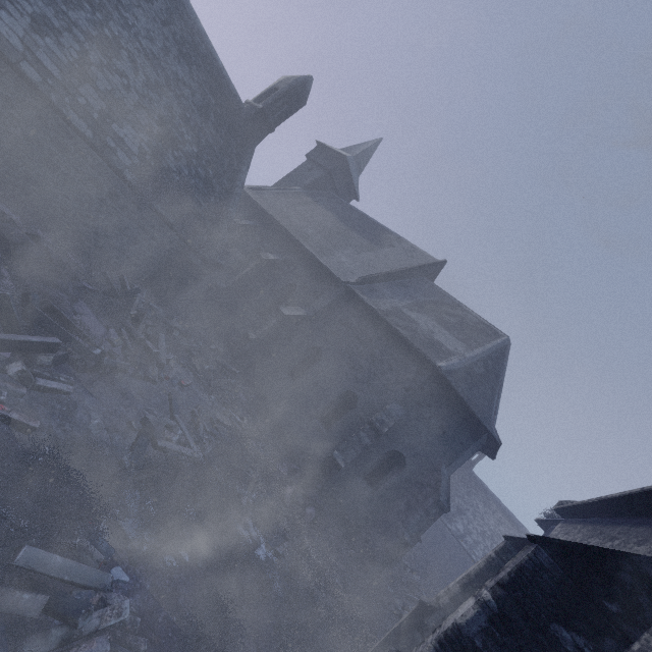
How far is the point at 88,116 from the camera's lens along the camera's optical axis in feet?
30.9

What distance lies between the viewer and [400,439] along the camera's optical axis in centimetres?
1298

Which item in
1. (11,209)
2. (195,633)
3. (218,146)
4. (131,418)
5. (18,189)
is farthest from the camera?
(218,146)

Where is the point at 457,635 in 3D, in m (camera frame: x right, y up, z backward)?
(1.63, -3.82, -4.03)

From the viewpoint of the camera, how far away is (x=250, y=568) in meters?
7.05

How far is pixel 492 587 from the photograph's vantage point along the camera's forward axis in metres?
4.12

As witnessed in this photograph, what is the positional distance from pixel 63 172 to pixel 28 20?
345cm

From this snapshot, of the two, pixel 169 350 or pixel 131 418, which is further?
pixel 169 350

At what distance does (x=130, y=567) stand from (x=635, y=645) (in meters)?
6.29

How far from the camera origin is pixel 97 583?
12.9ft

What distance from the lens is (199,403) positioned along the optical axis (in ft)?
34.4

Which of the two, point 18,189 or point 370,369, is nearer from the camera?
point 18,189

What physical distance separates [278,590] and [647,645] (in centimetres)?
638

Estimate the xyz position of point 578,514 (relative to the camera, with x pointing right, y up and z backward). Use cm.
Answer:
(723, -542, -934)

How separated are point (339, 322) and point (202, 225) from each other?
24.3 feet

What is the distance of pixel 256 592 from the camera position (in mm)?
6422

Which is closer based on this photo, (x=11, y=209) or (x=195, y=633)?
(x=195, y=633)

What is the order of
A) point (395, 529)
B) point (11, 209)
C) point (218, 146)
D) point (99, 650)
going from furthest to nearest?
point (218, 146) → point (395, 529) → point (11, 209) → point (99, 650)

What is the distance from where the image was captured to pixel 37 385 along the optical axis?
18.0 ft

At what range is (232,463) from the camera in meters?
9.22

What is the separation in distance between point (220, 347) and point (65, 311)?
8.43m

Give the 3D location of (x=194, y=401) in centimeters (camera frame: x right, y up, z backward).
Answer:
(-416, -240, -1029)

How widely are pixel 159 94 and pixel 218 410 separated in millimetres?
11591
